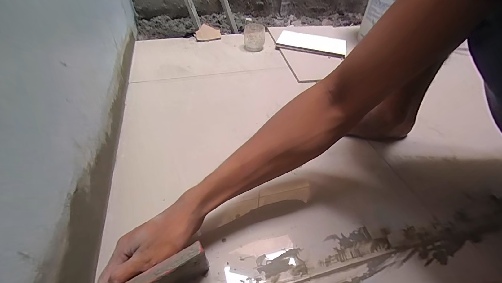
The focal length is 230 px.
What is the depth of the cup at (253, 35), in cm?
82.9
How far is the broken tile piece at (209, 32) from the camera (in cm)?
89.2
